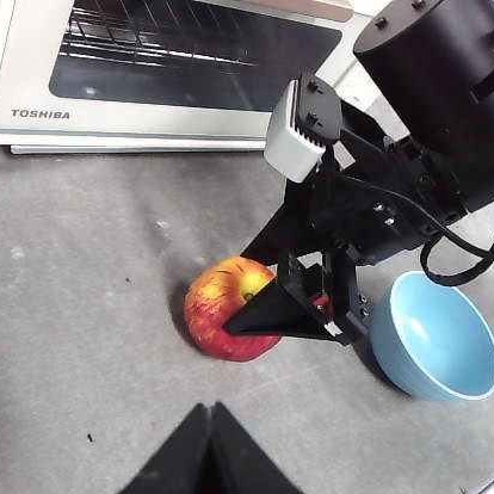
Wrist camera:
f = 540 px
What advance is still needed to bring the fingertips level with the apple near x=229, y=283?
About 24.8 cm.
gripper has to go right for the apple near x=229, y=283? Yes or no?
Yes.
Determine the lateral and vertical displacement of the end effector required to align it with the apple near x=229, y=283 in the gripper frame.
Right 1.2 cm, then down 5.8 cm.
